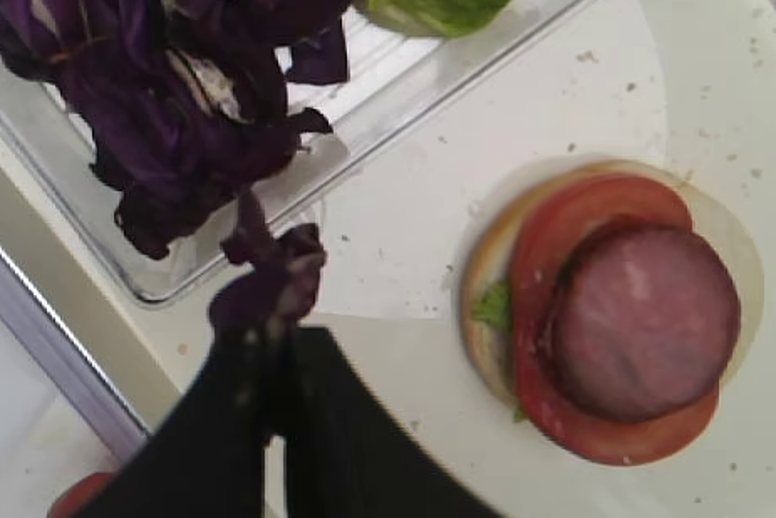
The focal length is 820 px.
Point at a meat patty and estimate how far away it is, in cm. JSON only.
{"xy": [644, 326], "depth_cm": 24.6}
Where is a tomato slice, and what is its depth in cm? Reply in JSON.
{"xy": [592, 202], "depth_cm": 25.1}
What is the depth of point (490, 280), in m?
0.263
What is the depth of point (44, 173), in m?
0.262
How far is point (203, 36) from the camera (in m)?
0.233
